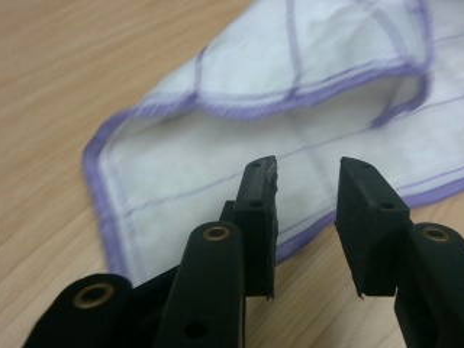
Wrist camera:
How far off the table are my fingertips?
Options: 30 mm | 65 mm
30 mm

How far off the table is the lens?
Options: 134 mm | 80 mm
134 mm

